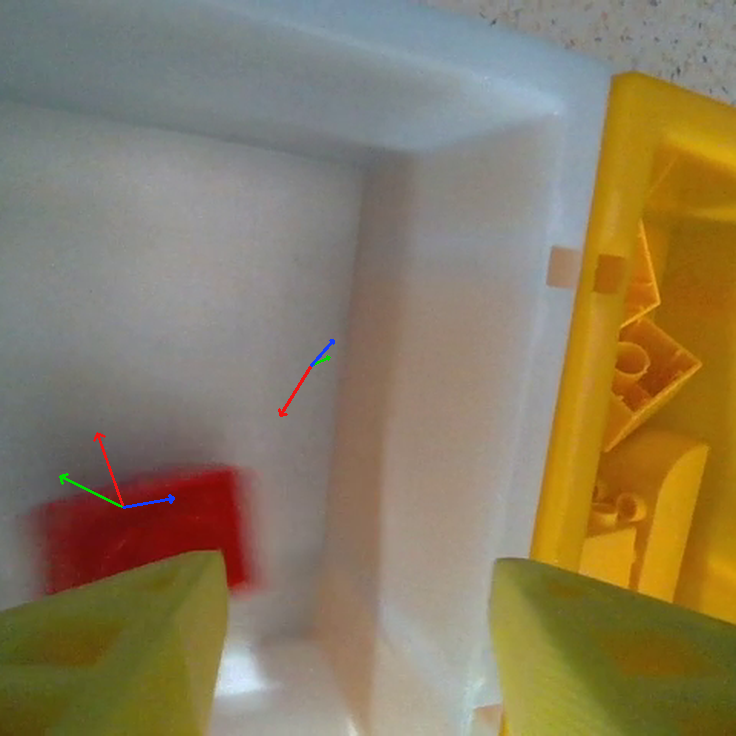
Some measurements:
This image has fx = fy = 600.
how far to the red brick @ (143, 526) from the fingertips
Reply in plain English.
Right now, the red brick @ (143, 526) is 6.5 cm from the gripper tips.
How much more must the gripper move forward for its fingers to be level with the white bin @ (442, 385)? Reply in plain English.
Along the tool axis, the white bin @ (442, 385) sits beyond the tool tip by 4.4 cm.
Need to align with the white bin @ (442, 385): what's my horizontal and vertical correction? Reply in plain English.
To line the gripper up with the white bin @ (442, 385), it should move 1.8 cm right and 1.2 cm up.
